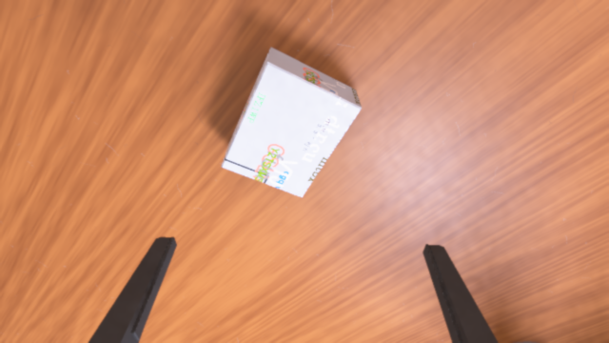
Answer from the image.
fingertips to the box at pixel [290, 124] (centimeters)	6.8
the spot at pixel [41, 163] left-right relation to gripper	left
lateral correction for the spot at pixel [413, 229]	right
